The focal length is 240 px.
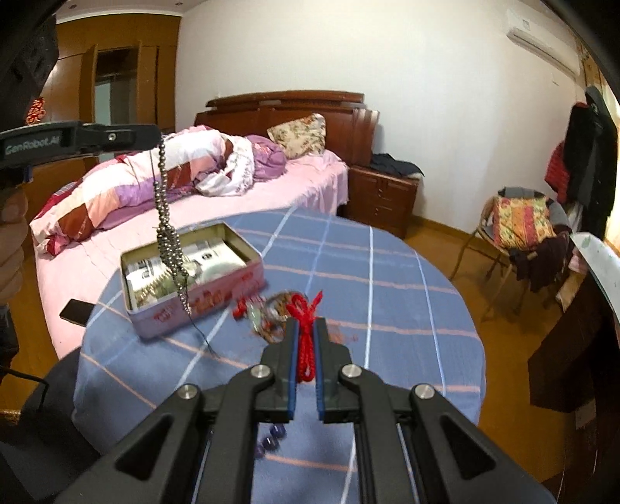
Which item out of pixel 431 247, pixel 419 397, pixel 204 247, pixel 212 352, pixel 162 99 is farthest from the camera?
pixel 162 99

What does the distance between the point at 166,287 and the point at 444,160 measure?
2.076m

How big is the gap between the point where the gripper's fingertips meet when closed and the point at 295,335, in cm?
2.8

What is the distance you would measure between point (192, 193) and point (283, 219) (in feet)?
2.636

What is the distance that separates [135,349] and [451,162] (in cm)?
217.4

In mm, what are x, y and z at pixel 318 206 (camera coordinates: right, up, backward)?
(92, 329, -1319)

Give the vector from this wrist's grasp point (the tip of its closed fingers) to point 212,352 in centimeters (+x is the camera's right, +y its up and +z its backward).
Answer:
(-10.3, -6.3, -11.5)

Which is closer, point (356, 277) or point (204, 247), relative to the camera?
point (356, 277)

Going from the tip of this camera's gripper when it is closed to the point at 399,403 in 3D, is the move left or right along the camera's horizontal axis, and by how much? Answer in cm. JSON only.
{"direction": "right", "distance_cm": 3.0}

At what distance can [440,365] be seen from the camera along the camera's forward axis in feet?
0.733

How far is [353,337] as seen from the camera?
272 mm

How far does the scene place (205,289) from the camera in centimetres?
27.4

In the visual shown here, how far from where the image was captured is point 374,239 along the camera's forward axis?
0.453 metres

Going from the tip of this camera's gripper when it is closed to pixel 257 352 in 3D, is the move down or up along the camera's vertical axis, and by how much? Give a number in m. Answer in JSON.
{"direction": "down", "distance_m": 0.062}

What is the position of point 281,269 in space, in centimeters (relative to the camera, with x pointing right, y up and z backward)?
(-3.2, -0.7, -37.4)

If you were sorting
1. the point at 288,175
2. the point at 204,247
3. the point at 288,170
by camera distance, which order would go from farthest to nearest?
the point at 288,170 → the point at 288,175 → the point at 204,247

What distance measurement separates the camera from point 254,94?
185.5cm

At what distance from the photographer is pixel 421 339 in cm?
26.0

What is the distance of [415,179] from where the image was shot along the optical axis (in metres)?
1.544

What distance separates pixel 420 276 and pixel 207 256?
14.32 inches

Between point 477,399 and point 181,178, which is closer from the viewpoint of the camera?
point 477,399

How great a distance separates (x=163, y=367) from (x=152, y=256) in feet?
0.676

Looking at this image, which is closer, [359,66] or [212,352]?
[212,352]

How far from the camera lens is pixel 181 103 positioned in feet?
7.689

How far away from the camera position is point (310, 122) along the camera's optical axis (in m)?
1.626

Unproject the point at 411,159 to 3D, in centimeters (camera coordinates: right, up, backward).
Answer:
(92.0, 89.0, -170.9)

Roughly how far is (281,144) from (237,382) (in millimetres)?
1865
